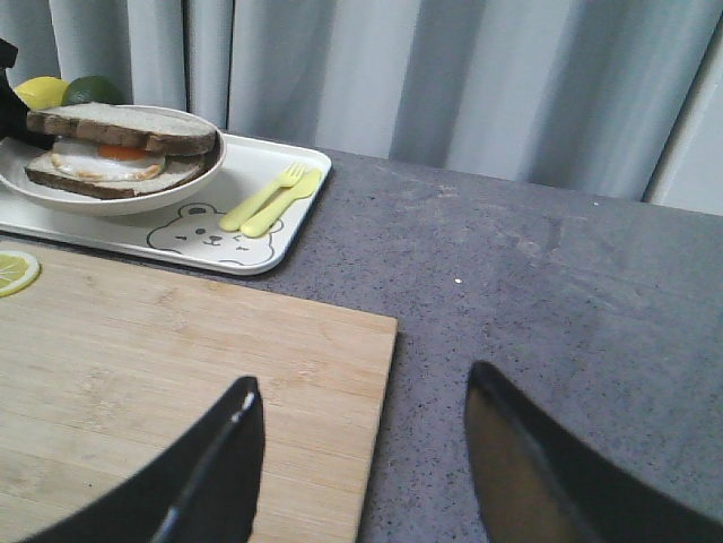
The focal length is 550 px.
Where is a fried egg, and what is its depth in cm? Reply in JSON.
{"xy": [88, 161], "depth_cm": 48.1}
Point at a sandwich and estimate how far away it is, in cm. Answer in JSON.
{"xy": [111, 152], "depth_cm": 48.5}
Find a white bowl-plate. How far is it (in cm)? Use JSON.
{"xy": [16, 153], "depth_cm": 50.3}
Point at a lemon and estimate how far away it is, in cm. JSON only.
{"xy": [18, 265], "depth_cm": 41.9}
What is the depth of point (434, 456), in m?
0.340
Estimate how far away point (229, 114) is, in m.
0.745
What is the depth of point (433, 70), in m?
0.687
